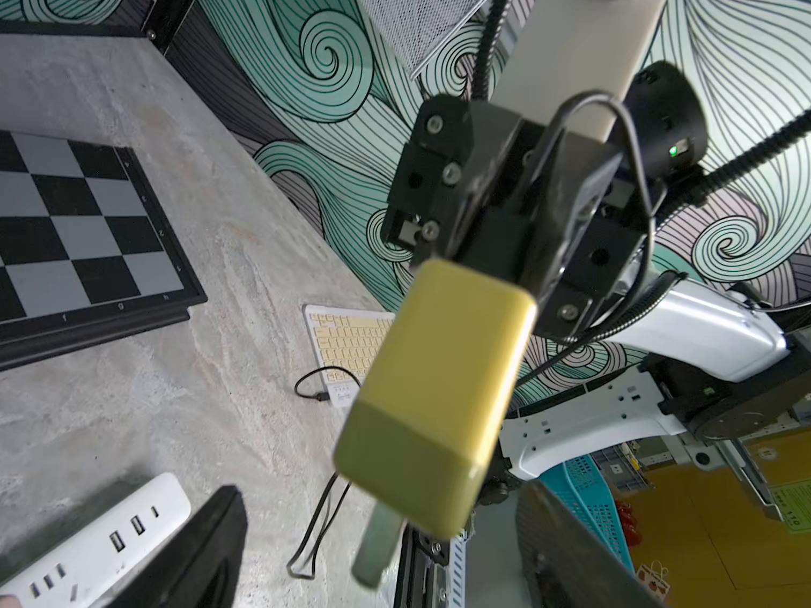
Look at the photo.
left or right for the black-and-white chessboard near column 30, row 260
left
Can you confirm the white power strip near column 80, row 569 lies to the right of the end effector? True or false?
False
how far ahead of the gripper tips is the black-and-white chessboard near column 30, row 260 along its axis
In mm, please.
194
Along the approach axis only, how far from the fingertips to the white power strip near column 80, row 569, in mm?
68
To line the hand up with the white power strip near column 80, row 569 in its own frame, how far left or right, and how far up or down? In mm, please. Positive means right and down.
[-191, 164]
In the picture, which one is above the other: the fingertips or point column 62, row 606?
The fingertips
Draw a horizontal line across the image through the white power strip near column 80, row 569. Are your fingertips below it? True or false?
False
